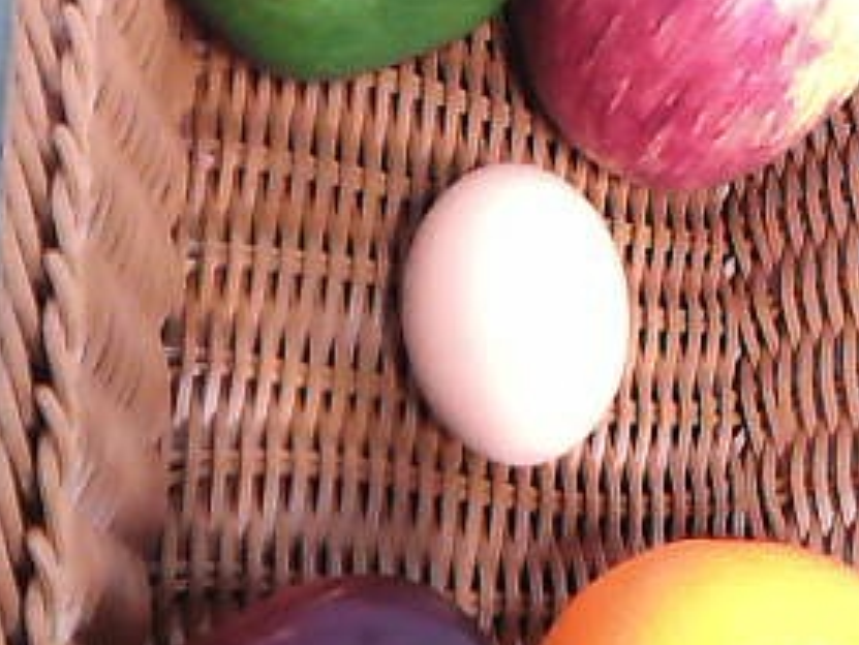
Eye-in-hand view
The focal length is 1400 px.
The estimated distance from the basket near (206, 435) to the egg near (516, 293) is 0.065 meters.
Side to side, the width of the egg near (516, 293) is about 0.043 meters.
